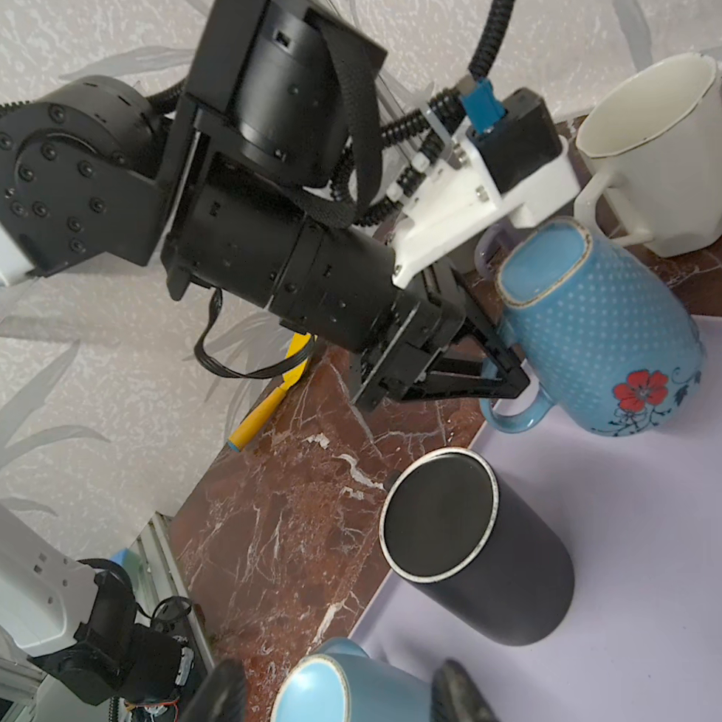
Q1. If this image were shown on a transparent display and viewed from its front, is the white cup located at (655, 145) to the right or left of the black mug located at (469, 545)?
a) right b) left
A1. a)

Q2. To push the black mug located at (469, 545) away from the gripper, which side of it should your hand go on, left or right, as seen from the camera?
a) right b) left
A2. b)

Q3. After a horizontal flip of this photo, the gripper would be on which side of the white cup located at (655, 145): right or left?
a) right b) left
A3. a)

